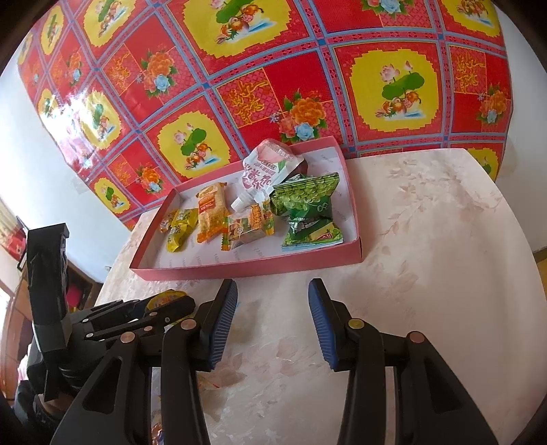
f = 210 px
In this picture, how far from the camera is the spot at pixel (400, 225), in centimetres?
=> ~16.4 centimetres
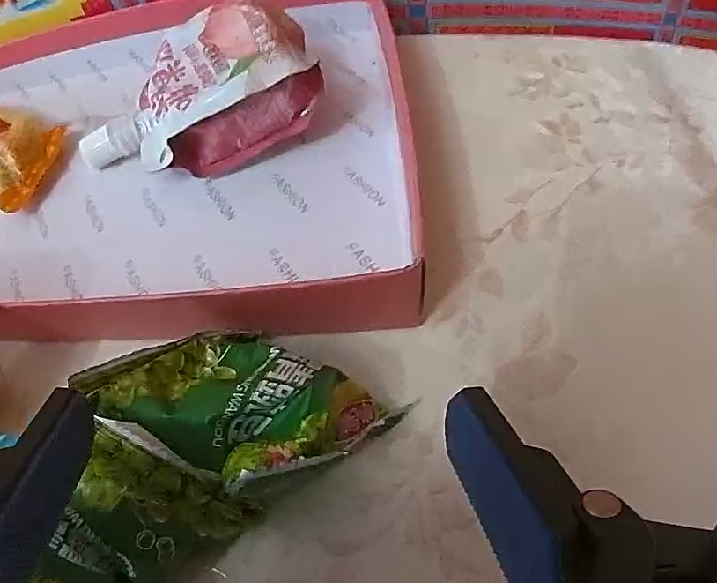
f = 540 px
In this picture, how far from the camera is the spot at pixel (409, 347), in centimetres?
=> ~15.7 centimetres
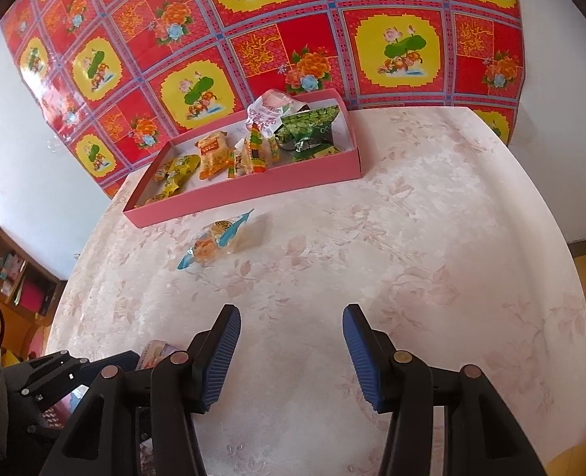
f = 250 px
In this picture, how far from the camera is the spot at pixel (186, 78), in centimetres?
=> ~28.0 centimetres
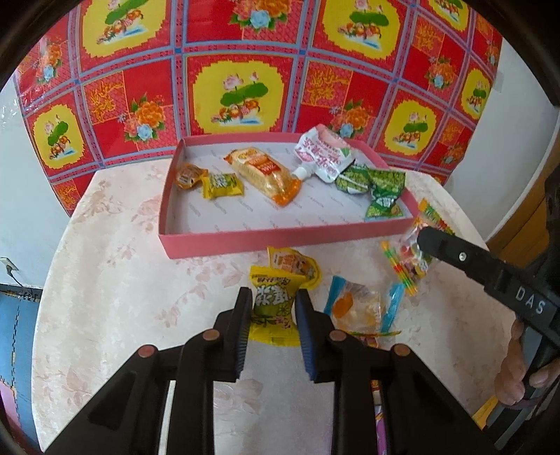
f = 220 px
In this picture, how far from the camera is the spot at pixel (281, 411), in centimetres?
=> ~10.8 centimetres
